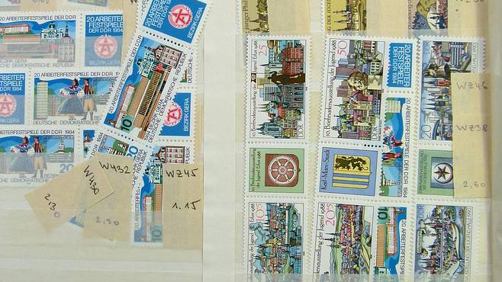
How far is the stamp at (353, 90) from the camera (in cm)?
29.8
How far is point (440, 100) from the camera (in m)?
0.296
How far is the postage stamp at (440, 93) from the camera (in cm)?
29.7
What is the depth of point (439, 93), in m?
0.296
